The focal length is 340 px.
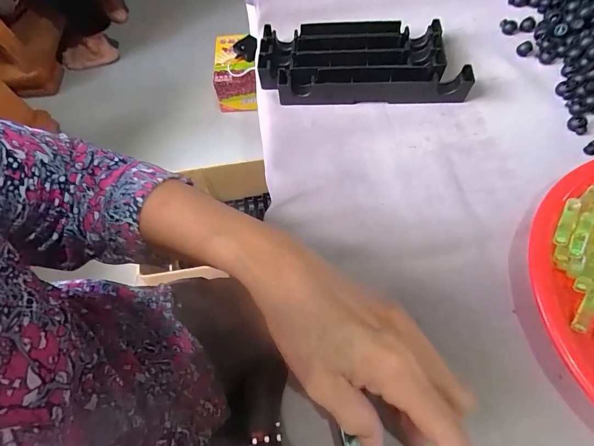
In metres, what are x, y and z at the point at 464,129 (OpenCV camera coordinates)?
(0.172, -0.096, 0.349)

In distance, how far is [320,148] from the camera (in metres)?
0.344

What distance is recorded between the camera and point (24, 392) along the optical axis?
0.169 m

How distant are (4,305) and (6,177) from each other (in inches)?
3.28

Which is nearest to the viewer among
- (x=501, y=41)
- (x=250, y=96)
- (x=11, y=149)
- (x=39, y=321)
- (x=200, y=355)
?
(x=39, y=321)

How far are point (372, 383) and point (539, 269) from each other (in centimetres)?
19.3

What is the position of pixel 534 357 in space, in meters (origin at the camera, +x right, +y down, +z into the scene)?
(0.177, 0.100, 0.254)

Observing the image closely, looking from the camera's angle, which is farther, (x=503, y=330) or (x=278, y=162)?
(x=278, y=162)

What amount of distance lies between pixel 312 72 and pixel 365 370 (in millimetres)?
304

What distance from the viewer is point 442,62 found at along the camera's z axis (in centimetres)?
34.9

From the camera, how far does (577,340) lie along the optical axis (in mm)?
253

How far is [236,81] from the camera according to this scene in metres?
0.970

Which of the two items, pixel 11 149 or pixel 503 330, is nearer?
pixel 11 149

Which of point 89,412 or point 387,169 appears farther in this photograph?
point 387,169

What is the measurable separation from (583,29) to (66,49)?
1413mm

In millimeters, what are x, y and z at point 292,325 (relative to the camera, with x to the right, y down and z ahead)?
(-2, 55, 181)

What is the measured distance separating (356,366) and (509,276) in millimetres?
180

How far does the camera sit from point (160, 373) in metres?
0.255

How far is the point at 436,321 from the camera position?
26.7cm

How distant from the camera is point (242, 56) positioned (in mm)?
1004

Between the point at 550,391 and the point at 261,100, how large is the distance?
366mm

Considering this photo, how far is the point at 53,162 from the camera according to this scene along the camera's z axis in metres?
0.249

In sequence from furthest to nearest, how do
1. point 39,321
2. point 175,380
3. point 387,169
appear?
point 387,169, point 175,380, point 39,321
